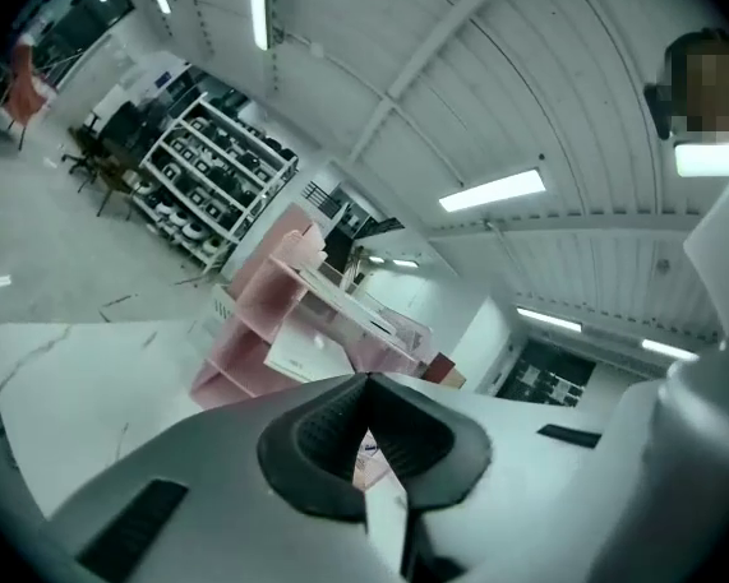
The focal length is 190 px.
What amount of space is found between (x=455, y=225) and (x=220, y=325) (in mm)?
3337

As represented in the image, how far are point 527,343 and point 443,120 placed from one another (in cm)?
525.9

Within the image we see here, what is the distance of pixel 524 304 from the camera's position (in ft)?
10.40

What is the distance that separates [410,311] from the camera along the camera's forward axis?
4563mm

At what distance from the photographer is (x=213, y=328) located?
0.29m

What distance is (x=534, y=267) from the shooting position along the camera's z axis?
2334mm

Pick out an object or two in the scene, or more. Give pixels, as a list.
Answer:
- organizer (276, 322)
- table (86, 375)

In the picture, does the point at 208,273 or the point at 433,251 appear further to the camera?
the point at 433,251

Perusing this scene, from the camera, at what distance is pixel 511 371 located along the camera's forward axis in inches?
158.78

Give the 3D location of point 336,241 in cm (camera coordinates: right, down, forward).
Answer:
(-83.6, -147.6, 554.8)

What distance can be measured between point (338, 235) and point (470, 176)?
421.8 cm

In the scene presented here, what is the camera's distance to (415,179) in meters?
2.54

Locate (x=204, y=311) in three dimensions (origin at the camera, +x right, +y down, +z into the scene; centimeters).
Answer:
(-28.2, 4.0, 28.5)

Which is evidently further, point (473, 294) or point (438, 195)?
point (473, 294)

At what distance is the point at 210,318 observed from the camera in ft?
0.94

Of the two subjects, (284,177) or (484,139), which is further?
(284,177)

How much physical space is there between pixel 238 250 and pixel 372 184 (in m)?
2.45

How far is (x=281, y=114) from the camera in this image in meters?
2.30
